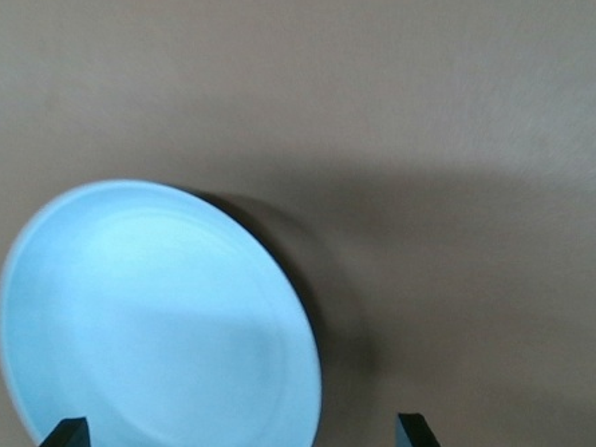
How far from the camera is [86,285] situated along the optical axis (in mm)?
306

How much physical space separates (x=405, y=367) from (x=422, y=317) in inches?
1.09

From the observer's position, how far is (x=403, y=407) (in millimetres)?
264

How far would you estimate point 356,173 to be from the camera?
0.847 ft

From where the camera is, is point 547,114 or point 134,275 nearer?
point 547,114

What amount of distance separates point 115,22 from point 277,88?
0.349 feet

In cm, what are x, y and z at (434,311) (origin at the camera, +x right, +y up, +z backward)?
(6.6, -4.3, -25.4)

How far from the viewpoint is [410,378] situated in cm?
26.1

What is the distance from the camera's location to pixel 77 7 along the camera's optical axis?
298 mm

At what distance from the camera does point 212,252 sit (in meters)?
0.280

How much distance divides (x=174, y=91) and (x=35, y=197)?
0.121 meters

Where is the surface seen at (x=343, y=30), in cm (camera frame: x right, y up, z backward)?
(2.2, 9.3, -25.2)

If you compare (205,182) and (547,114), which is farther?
(205,182)

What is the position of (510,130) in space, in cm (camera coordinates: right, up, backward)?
(9.4, 4.1, -23.4)

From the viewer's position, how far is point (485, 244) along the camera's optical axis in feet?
0.798

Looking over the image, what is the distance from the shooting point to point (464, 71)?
237 millimetres

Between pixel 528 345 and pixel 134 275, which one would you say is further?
pixel 134 275

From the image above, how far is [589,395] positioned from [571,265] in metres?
0.060

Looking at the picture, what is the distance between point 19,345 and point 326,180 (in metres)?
0.210

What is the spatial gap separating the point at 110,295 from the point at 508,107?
0.236 meters

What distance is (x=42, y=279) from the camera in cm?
30.1
